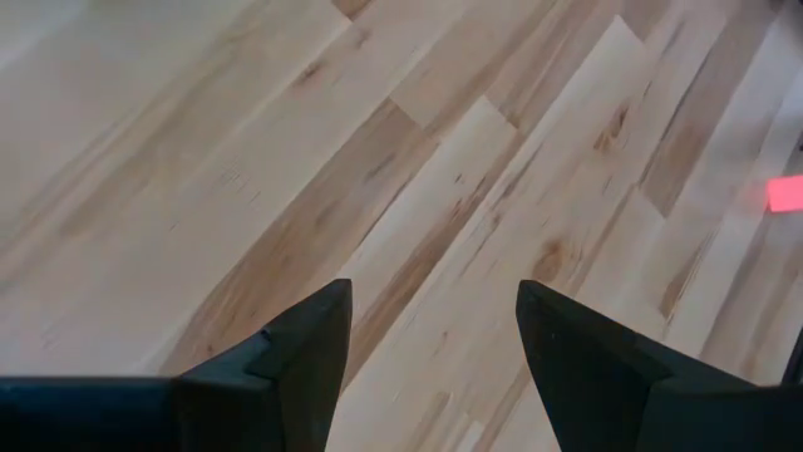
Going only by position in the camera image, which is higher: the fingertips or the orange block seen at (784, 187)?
The orange block seen at (784, 187)
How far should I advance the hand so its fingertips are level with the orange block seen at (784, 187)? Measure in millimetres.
~265 mm
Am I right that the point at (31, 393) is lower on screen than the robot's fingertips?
Yes
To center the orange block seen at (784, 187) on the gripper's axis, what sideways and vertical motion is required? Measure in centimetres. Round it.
Right: 34 cm, then down: 3 cm
